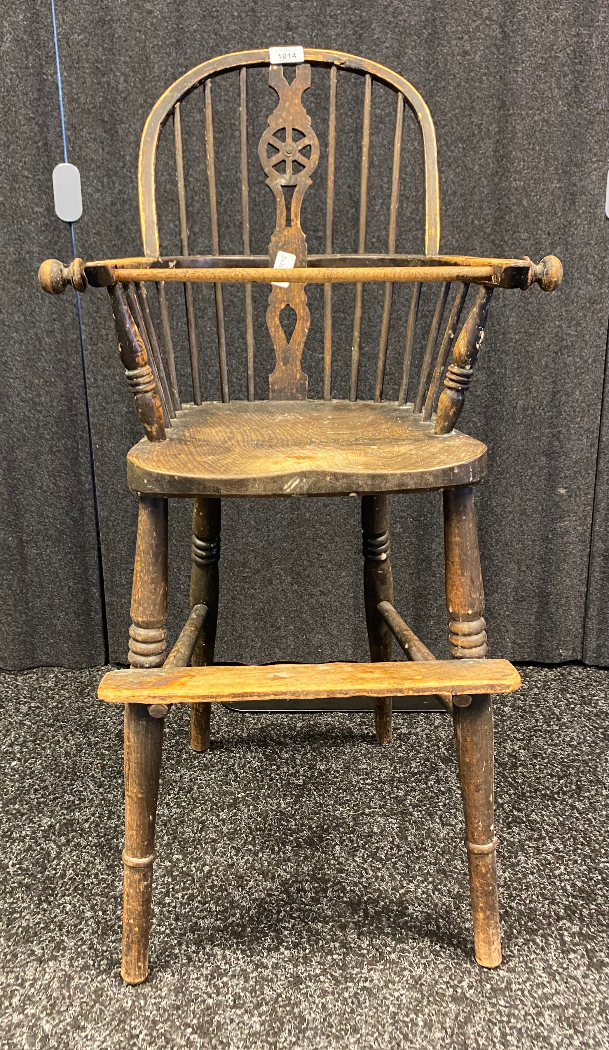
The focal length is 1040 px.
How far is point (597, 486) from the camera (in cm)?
156.6
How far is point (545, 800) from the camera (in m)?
1.284
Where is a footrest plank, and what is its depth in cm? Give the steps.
Pixel: (309, 681)
Endpoints: (98, 691), (517, 675)
Span in the image = √((517 - 98)² + (691 - 675)²) = 419 px
Real span ≈ 38.9 cm
Distance from the camera = focal length × real span / span in the image = 1040 × 38.9 / 419 = 96.6 cm
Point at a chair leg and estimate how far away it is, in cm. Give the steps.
Pixel: (142, 736)
Endpoints: (133, 980), (150, 497)
Span in the image = √((150 - 133)² + (980 - 497)²) = 483 px
Real span ≈ 46.2 cm
Distance from the camera = focal length × real span / span in the image = 1040 × 46.2 / 483 = 99.5 cm
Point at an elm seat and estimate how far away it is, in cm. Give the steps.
Pixel: (300, 451)
Endpoints: (127, 457), (483, 447)
Span in the image = √((483 - 127)² + (457 - 447)²) = 356 px
Real span ≈ 34.9 cm
Distance from the camera = focal length × real span / span in the image = 1040 × 34.9 / 356 = 102.0 cm
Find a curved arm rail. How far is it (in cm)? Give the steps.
Pixel: (307, 276)
Endpoints: (38, 272), (559, 268)
Span in the image = √((559 - 38)² + (272 - 268)²) = 521 px
Real span ≈ 47.4 cm
Distance from the camera = focal length × real span / span in the image = 1040 × 47.4 / 521 = 94.6 cm
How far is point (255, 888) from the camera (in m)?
1.137
